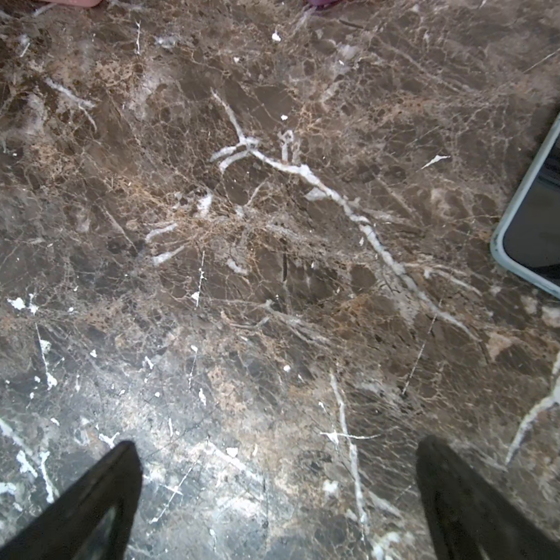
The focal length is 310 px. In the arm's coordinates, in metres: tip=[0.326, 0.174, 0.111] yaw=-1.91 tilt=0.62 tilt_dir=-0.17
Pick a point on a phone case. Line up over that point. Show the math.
Phone case: at (499, 253)
Spot straight below the gripper: (295, 389)
Error right in the picture ≈ 0.118 m
Error up in the picture ≈ 0.074 m
Picture right, in the arm's axes = (cos(yaw), sin(yaw)) = (cos(-1.91), sin(-1.91)) = (-0.333, -0.943)
Picture up, in the arm's axes = (-sin(yaw), cos(yaw)) = (0.943, -0.333)
Move = error right * picture right + error up * picture up = 0.118 * (-0.333, -0.943) + 0.074 * (0.943, -0.333) = (0.030, -0.136) m
Target = tip + move = (0.326, 0.174) + (0.030, -0.136) = (0.356, 0.038) m
Distance to move = sqrt(0.030^2 + (-0.136)^2) = 0.139 m
Lined up already (within 0.02 m)? 0.139 >= 0.02, so no
